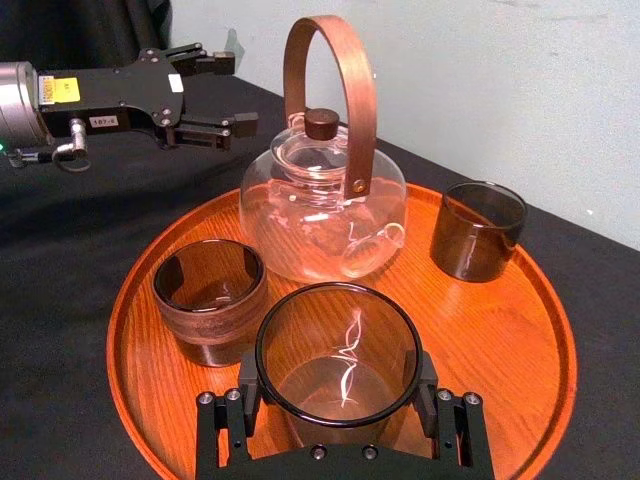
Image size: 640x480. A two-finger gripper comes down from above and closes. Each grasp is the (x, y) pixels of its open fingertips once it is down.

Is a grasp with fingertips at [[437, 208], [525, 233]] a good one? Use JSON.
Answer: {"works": true}

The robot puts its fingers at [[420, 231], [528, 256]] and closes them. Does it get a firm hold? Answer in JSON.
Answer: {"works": true}

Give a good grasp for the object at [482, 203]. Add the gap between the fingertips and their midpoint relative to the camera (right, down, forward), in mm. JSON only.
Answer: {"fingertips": [[424, 218], [530, 245]], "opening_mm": 86, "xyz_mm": [127, -12, 326]}

